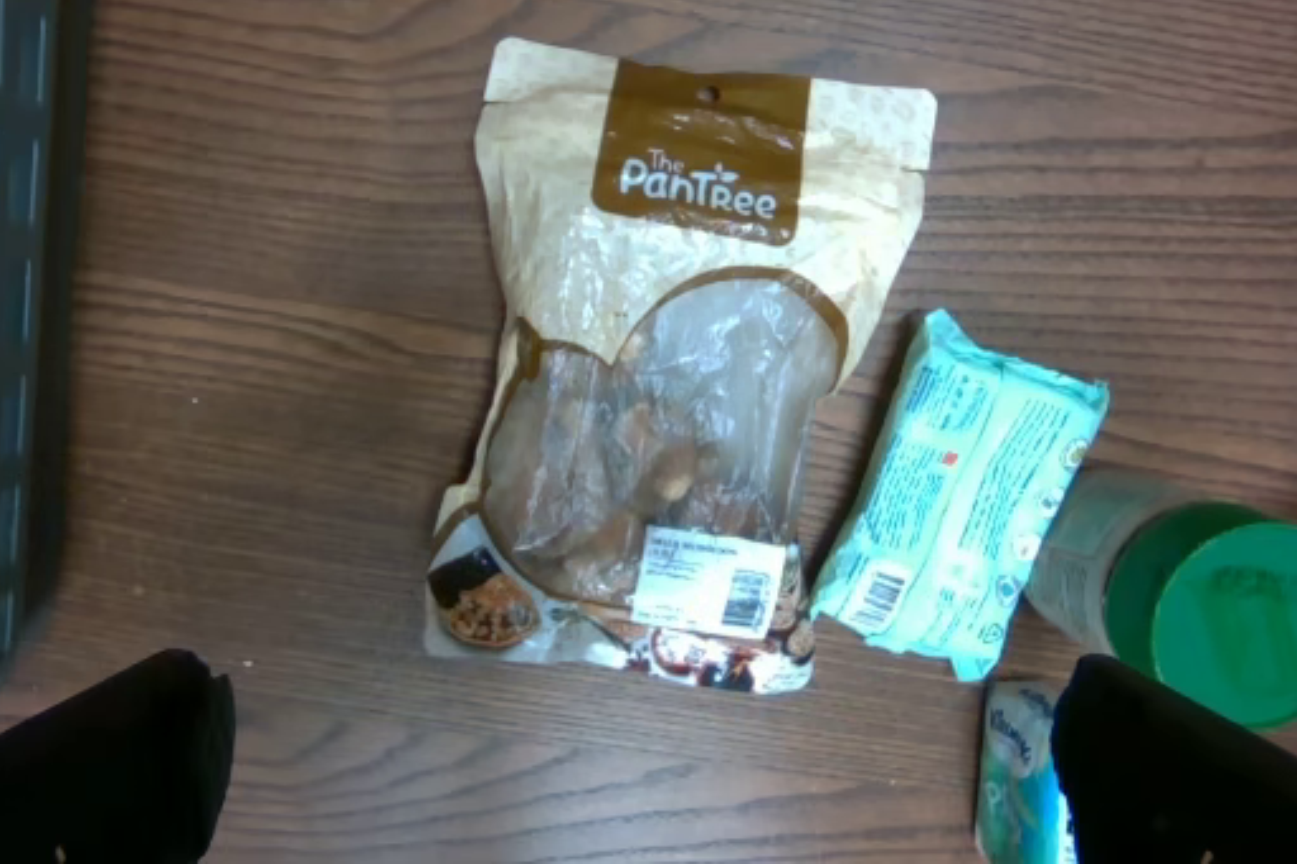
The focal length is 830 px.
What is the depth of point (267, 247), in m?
0.303
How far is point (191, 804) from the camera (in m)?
0.089
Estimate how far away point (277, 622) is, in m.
0.320
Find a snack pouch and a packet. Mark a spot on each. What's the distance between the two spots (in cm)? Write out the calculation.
Snack pouch: pixel (705, 196), depth ≈ 27.8 cm
Packet: pixel (994, 421), depth ≈ 29.1 cm
Difference in the image plane ≈ 12.9 cm
Depth difference = 29.1 - 27.8 = 1.3 cm
Distance = √(difference in the image plane² + depth difference²) = √(12.9² + 1.3²) = 13.0 cm
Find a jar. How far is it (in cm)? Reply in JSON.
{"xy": [1202, 589], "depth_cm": 24.3}
